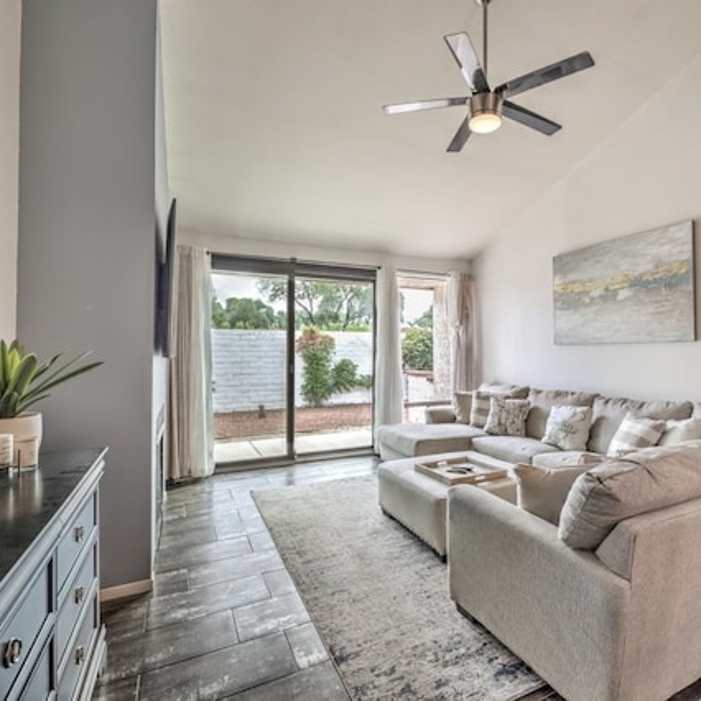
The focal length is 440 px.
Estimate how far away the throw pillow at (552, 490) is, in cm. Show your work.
Edges: (513, 469), (588, 469)
True size ≈ 29.9 cm
Size in pixels = 588 − 513 = 75 px
Distance from the camera = focal length × true size / size in pixels = 440 × 29.9 / 75 = 175.4 cm
